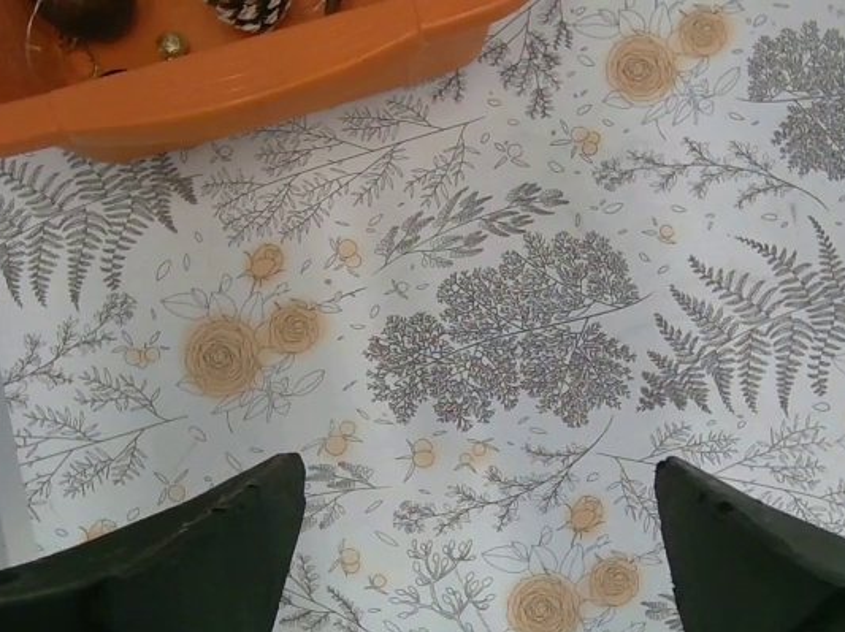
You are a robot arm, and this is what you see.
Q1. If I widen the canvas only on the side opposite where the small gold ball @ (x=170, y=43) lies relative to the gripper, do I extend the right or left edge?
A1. right

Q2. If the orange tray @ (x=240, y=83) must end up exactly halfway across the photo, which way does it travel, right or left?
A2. right

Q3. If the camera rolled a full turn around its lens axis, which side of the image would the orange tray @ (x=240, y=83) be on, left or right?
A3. left

